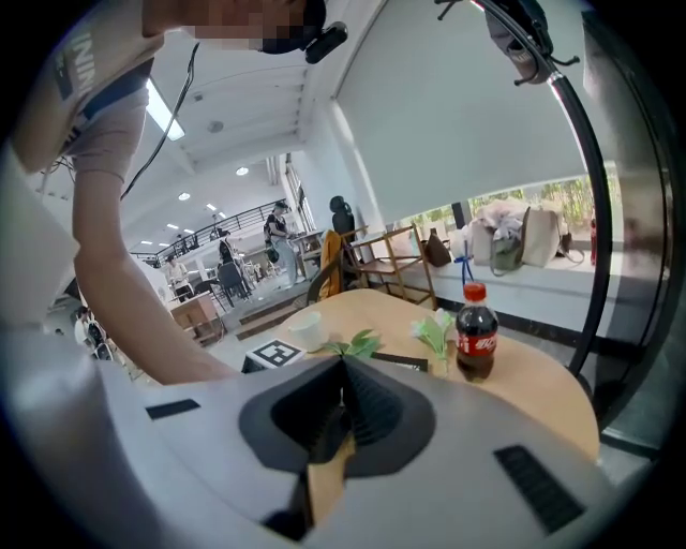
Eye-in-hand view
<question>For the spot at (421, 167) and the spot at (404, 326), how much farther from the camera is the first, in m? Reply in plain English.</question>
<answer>The camera's distance to the spot at (421, 167) is greater than its distance to the spot at (404, 326) by 0.625 m.</answer>
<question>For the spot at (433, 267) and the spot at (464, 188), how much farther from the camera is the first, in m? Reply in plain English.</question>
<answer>The camera's distance to the spot at (433, 267) is greater than its distance to the spot at (464, 188) by 0.276 m.</answer>
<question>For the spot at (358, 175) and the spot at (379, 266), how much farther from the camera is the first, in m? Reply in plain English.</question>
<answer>The camera's distance to the spot at (358, 175) is greater than its distance to the spot at (379, 266) by 0.430 m.</answer>
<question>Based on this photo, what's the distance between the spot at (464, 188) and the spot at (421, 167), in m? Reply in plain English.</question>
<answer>Measured point to point, the spot at (464, 188) and the spot at (421, 167) are 0.392 m apart.</answer>
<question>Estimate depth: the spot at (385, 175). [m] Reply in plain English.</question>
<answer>The picture puts the spot at (385, 175) at a depth of 1.441 m.</answer>
